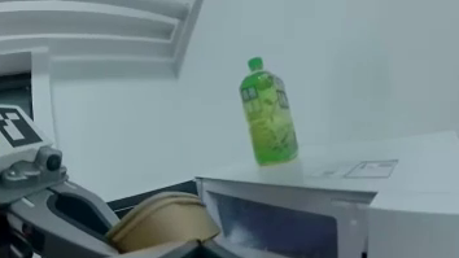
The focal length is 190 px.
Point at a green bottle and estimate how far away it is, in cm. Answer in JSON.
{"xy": [262, 92], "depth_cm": 33.1}
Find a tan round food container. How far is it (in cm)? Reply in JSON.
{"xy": [165, 217], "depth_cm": 15.5}
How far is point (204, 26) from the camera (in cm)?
117.7
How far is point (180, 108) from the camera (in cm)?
151.0
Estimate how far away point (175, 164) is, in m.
1.415
